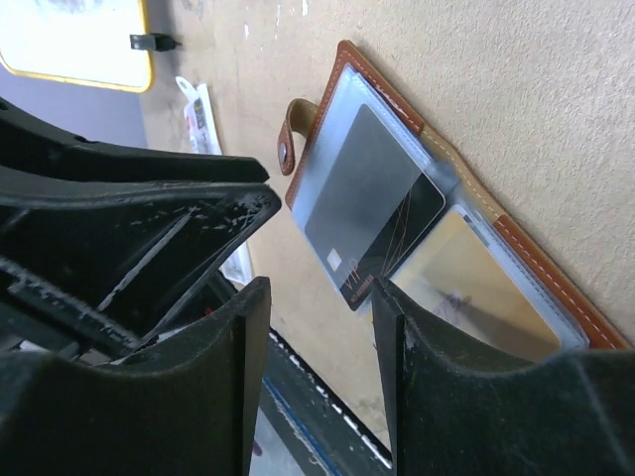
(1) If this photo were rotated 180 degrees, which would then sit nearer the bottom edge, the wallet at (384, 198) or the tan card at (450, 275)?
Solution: the wallet
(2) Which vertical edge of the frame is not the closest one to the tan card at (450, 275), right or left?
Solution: left
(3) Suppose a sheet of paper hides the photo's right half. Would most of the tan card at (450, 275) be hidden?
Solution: yes
